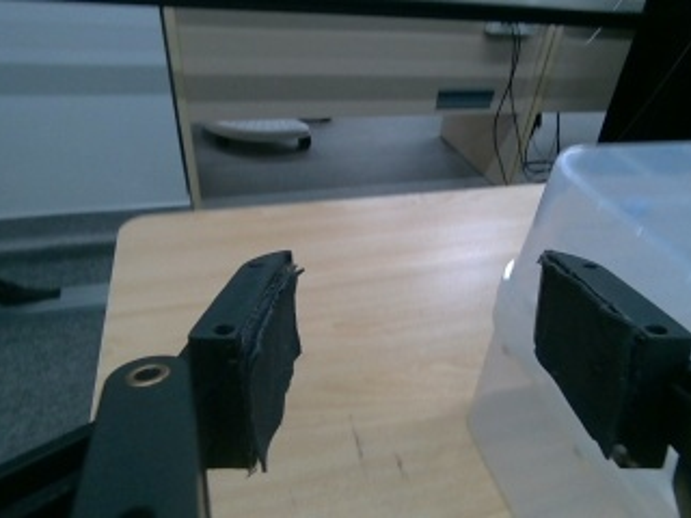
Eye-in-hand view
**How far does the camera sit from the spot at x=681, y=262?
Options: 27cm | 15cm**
15cm

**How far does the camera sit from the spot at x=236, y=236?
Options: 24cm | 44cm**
44cm

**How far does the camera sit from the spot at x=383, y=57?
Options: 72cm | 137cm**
137cm

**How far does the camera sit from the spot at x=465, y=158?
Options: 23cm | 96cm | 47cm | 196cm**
196cm

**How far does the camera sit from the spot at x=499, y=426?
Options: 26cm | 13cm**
26cm

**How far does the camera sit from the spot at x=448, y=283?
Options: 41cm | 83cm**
41cm

